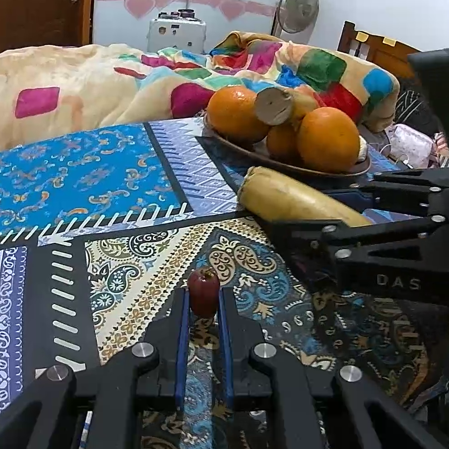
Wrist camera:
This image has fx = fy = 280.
the small dark red fruit span across - 1.3 cm
more distant of the small dark red fruit / the colourful blanket at <26, 96> - the colourful blanket
the small dark red fruit actual length - 2.4 cm
Euclidean the colourful blanket at <26, 96>–the small orange at <230, 110> - 44.4 cm
the small orange at <230, 110> range from camera - 23.8 cm
